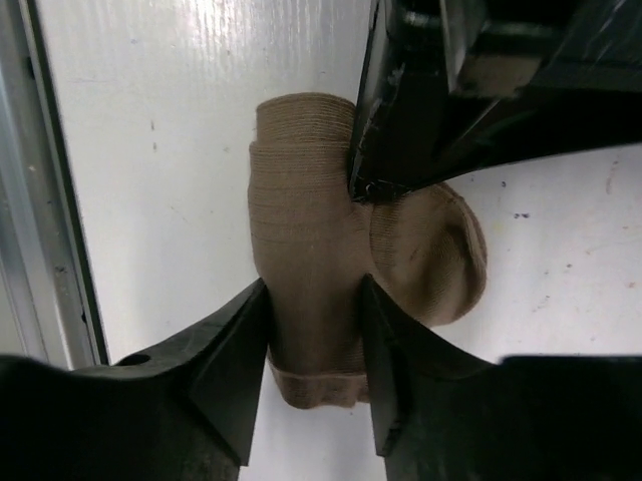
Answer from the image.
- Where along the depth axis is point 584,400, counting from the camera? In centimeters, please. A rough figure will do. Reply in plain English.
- Looking through the camera, point 584,400 is about 3 cm away.
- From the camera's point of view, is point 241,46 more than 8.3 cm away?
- yes
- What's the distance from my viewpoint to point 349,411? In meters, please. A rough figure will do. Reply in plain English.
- The z-distance from the camera to point 349,411 is 0.19 m.
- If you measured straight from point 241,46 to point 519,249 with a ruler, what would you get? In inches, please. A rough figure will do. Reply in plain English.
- From point 241,46 to point 519,249 it is 5 in.
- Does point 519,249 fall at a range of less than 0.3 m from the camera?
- yes
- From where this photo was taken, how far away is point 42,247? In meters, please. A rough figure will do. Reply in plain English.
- From where the picture was taken, point 42,247 is about 0.16 m away.
